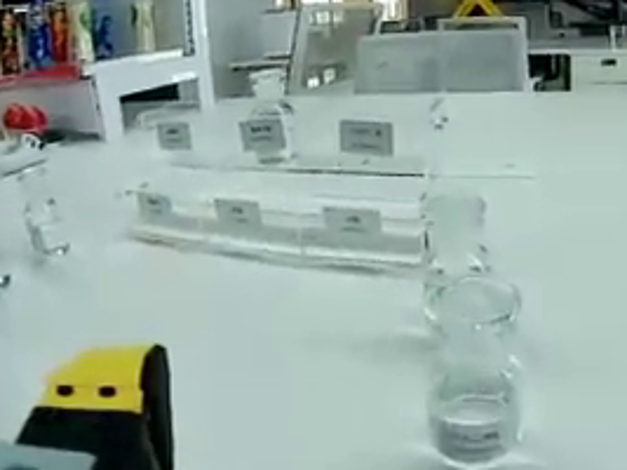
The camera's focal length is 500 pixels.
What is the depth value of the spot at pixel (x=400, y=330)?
about 33.0 centimeters
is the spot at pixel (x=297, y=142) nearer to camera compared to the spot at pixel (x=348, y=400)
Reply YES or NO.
NO
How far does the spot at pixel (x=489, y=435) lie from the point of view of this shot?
about 19.9 centimeters
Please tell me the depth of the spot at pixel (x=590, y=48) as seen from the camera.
about 202.0 centimeters
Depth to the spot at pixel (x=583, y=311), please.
about 30.3 centimeters
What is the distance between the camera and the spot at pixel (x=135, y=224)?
about 55.7 centimeters
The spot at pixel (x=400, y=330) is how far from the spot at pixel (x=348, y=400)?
about 7.4 centimeters
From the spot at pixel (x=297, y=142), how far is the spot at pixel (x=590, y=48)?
about 221.6 centimeters
